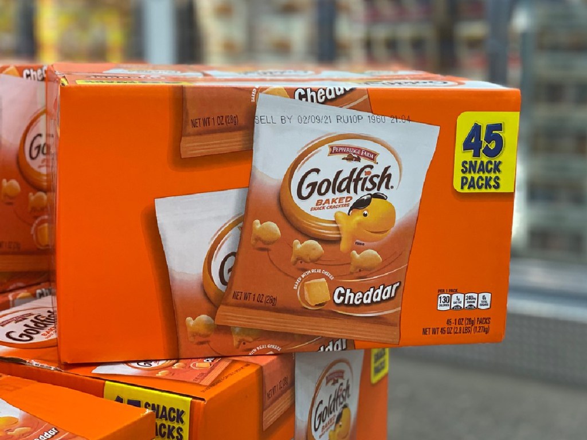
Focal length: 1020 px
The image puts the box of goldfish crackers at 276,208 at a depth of 87.3cm.
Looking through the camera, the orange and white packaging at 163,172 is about 85.3cm away.
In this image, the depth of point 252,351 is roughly 90.0cm.
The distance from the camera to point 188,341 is 88.8cm.
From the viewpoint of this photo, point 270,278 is 88.8cm away.
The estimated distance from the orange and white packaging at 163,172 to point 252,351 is 17.8cm.
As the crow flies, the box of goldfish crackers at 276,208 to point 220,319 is 10.9cm.
